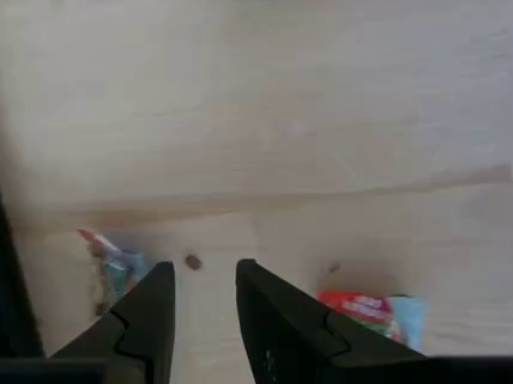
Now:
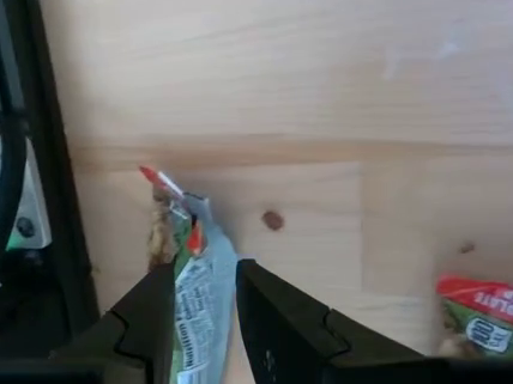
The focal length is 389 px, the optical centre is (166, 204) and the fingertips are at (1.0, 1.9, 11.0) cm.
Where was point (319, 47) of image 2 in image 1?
[212, 127]
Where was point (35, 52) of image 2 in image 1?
out of view
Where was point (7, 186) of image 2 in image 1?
out of view
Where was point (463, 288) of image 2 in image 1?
[333, 299]
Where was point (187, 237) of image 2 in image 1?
[125, 285]
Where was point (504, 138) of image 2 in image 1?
[344, 189]
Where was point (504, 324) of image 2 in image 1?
[362, 321]
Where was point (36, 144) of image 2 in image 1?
out of view
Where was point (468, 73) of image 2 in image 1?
[316, 146]
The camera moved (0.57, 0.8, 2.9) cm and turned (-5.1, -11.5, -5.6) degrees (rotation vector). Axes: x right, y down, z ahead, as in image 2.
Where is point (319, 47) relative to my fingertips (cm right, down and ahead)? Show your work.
Match in image 1: (212, 127)
Lens distortion: small
With the camera's turn undone = (212, 127) rotated by (5.1, 11.5, 5.6) degrees = (306, 95)
Disparity in y = 95 - 47 = 48 px
Pixels from centre = 95 - 204 = -109 px
Depth = (focal length · move down - pixels from centre · move ahead) / disparity = (389 · 0.8 - (-109) · 2.9) / 48 = (311.2 - (-316.1)) / 48 = 627.3 / 48 = 13.1 cm
Right of the camera = (x - centre x) · depth / focal length = (319 - 166) · 13.1 / 389 = 5.2 cm
Down from the camera = (y - centre y) · depth / focal length = (47 - 204) · 13.1 / 389 = -5.3 cm
Offset = (right, down, depth) - fingertips = (5.2, -5.3, 13.1) - (1.0, 1.9, 11.0) = (4.2, -7.2, 2.1) cm
Would closing now pinch that exact spot? no
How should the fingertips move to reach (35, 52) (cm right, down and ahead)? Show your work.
Match in image 1: out of view, so can't triangulate
Depth by eye ≈ 16.9 cm
Right of the camera = (x - centre x) · depth / focal length = (35 - 166) · 16.9 / 389 = -5.7 cm
Down from the camera = (y - centre y) · depth / focal length = (52 - 204) · 16.9 / 389 = -6.6 cm
Offset = (right, down, depth) - fingertips = (-5.7, -6.6, 16.9) - (1.0, 1.9, 11.0) = (-6.7, -8.5, 5.9) cm
Would closing now pinch that exact spot? no
